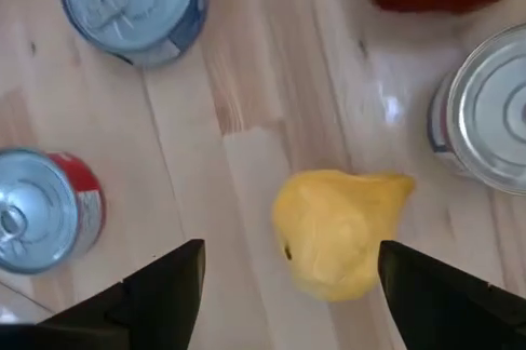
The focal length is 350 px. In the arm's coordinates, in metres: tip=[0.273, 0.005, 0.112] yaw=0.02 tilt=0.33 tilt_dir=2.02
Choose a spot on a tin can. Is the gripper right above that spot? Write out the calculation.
Tin can: pixel (35, 213)
Going straight down, the gripper lands at: (300, 222)
Error right in the picture ≈ -0.175 m
Error up in the picture ≈ -0.002 m
Picture right, in the arm's axes = (cos(yaw), sin(yaw)) = (cos(0.02), sin(0.02)) = (1.000, 0.020)
Picture up, in the arm's axes = (-sin(yaw), cos(yaw)) = (-0.020, 1.000)
Move = error right × picture right + error up × picture up = -0.175 × (1.000, 0.020) + (-0.002) × (-0.020, 1.000) = (-0.175, -0.005) m
Goal = tip + move = (0.273, 0.005) + (-0.175, -0.005) = (0.098, 0.000) m
Distance to move = √((-0.175)² + (-0.005)²) = 0.175 m
Lined up (within 0.02 m)? 0.175 ≥ 0.02, so no
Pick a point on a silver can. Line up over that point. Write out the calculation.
Silver can: pixel (512, 102)
Going straight down, the gripper lands at: (300, 222)
Error right in the picture ≈ 0.106 m
Error up in the picture ≈ 0.061 m
Picture right, in the arm's axes = (cos(yaw), sin(yaw)) = (cos(0.02), sin(0.02)) = (1.000, 0.020)
Picture up, in the arm's axes = (-sin(yaw), cos(yaw)) = (-0.020, 1.000)
Move = error right × picture right + error up × picture up = 0.106 × (1.000, 0.020) + 0.061 × (-0.020, 1.000) = (0.105, 0.063) m
Goal = tip + move = (0.273, 0.005) + (0.105, 0.063) = (0.378, 0.068) m
Distance to move = √(0.105² + 0.063²) = 0.122 m
Lined up to begin with (within 0.02 m)? 0.122 ≥ 0.02, so no
